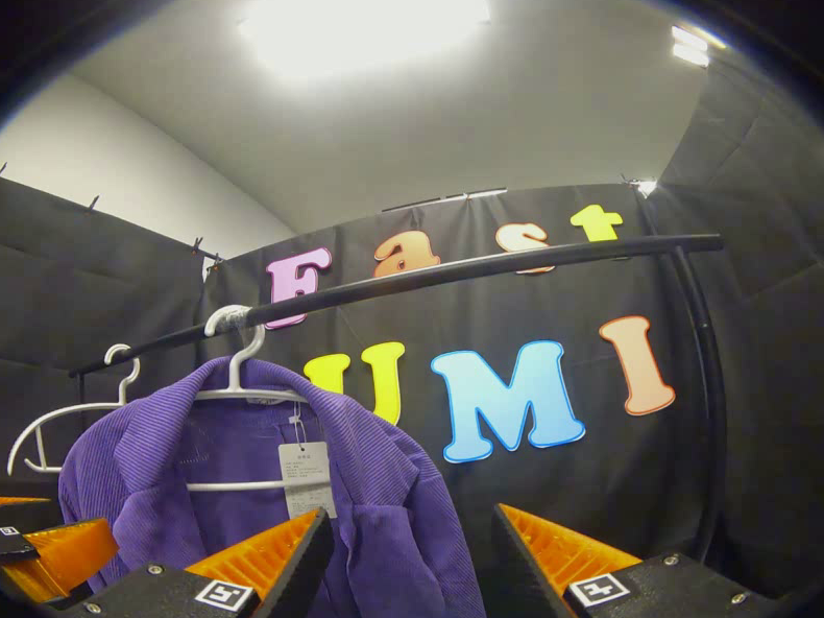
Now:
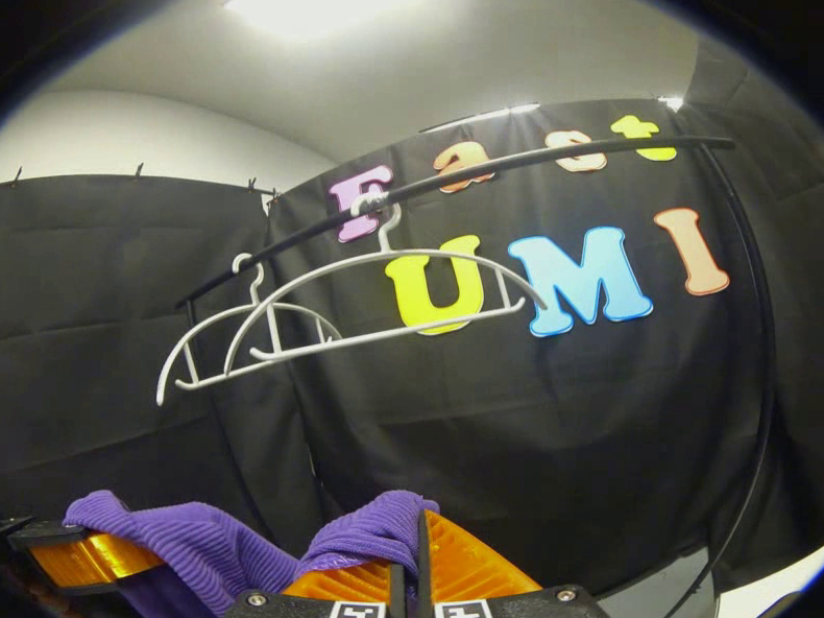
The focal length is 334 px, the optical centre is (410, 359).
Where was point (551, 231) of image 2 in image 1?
[482, 344]
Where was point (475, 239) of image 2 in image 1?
[400, 347]
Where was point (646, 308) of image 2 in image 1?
[576, 433]
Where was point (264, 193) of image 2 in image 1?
[207, 256]
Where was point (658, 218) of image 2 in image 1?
[604, 330]
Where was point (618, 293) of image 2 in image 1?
[547, 417]
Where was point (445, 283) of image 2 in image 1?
[363, 392]
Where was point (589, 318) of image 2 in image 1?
[512, 445]
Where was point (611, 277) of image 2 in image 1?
[542, 398]
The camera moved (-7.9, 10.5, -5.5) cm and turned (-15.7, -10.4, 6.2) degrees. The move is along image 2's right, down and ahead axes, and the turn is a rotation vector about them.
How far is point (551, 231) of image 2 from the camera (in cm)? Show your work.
In image 1: (482, 344)
Lens distortion: too large to triangulate
Depth ≈ 81.7 cm
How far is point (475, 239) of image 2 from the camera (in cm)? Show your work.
In image 1: (400, 347)
Lens distortion: too large to triangulate
Depth ≈ 92.5 cm
